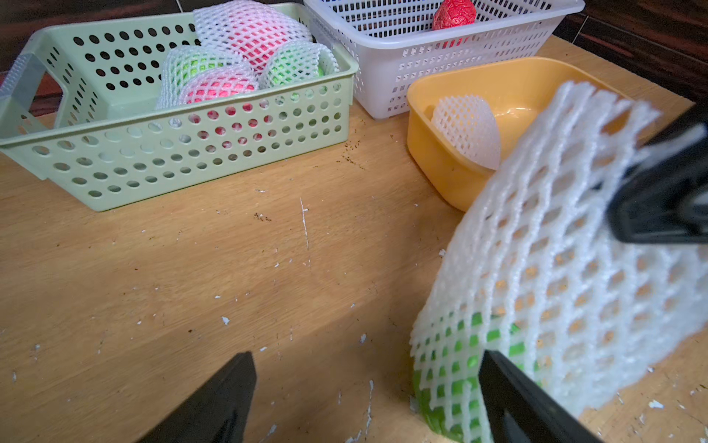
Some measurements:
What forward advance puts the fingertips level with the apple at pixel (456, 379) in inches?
0.5 in more.
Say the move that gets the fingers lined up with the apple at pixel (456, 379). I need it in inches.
Translate 1.7 in right and 1.0 in down.
